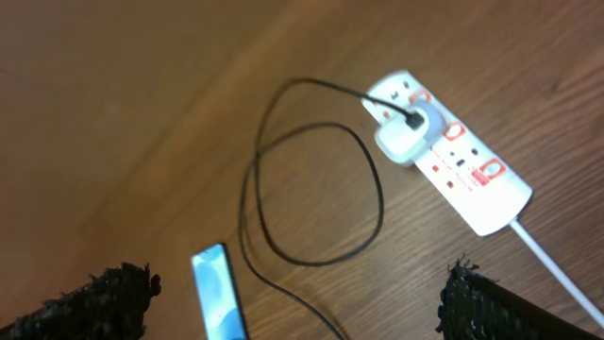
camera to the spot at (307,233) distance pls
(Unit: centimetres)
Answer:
~42.2 cm.
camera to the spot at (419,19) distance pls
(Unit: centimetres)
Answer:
~39.5 cm.
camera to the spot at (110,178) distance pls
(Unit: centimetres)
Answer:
~65.5 cm.
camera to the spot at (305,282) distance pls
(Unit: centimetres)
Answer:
~41.1 cm.
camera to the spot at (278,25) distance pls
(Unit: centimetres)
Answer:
~51.7 cm.
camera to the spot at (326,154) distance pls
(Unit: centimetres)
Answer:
~42.9 cm.
